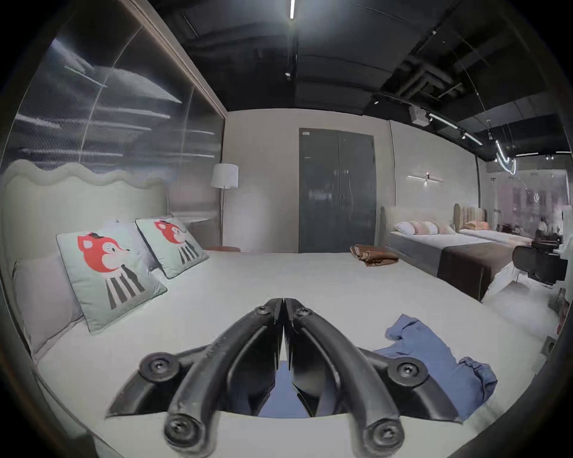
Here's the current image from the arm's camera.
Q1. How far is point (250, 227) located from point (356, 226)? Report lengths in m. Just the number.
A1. 1.92

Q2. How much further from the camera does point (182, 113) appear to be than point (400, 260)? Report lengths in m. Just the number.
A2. 0.36

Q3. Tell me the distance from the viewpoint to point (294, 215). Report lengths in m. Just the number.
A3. 2.92

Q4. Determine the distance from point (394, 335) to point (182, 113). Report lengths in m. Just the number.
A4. 2.50

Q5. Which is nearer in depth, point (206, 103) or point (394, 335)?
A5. point (394, 335)

